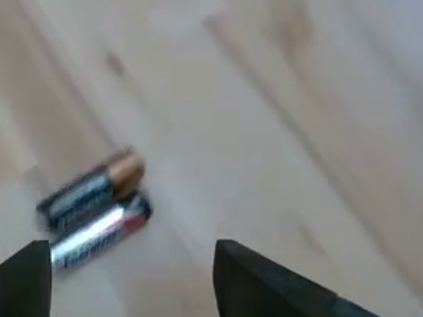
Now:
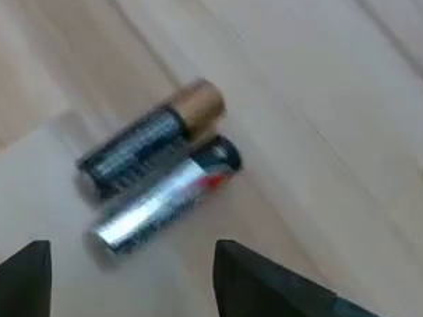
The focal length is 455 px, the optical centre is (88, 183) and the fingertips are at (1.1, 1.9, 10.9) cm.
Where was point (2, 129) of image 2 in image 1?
out of view
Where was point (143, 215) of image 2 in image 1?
[81, 244]
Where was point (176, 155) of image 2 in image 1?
[105, 202]
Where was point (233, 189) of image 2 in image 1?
[149, 228]
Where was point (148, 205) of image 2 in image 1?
[85, 237]
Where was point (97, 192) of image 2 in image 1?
[49, 226]
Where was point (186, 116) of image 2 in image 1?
[113, 176]
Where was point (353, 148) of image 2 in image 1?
[243, 202]
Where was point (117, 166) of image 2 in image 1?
[62, 209]
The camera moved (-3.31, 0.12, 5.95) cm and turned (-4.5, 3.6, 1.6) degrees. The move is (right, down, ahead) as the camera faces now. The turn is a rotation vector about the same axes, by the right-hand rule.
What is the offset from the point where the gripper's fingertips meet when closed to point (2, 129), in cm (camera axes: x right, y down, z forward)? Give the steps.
Match in image 1: out of view, so can't triangulate
Estimated depth ~ 15.2 cm
Right of the camera = (x - centre x) * depth / focal length = (2 - 88) * 15.2 / 455 = -2.9 cm
Down from the camera = (y - centre y) * depth / focal length = (129 - 183) * 15.2 / 455 = -1.8 cm
From the fingertips = (right, down, depth) - fingertips = (-2.9, -1.8, 15.2) - (1.1, 1.9, 10.9) = (-4.0, -3.7, 4.3) cm
Would closing now pinch that exact spot? no
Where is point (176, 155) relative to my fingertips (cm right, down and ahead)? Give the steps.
Match in image 1: (105, 202)
Lens distortion: small
Corrected for the turn = (105, 202) rotated by (4.5, -3.6, -1.6) degrees = (76, 166)
Disparity in x = 76 - 176 = -100 px
Pixels from centre = 76 - 88 = -12 px
Depth = (focal length * move right - pixels from centre * move ahead) / disparity = (455 * (-3.31) - (-12) * 5.95) / (-100) = (-1506.05 - (-71.4)) / (-100) = -1434.65 / (-100) = 14.3 cm
Right of the camera = (x - centre x) * depth / focal length = (176 - 88) * 14.3 / 455 = 2.8 cm
Down from the camera = (y - centre y) * depth / focal length = (155 - 183) * 14.3 / 455 = -0.9 cm
From the fingertips = (right, down, depth) - fingertips = (2.8, -0.9, 14.3) - (1.1, 1.9, 10.9) = (1.7, -2.8, 3.4) cm
Would closing now pinch that exact spot? no
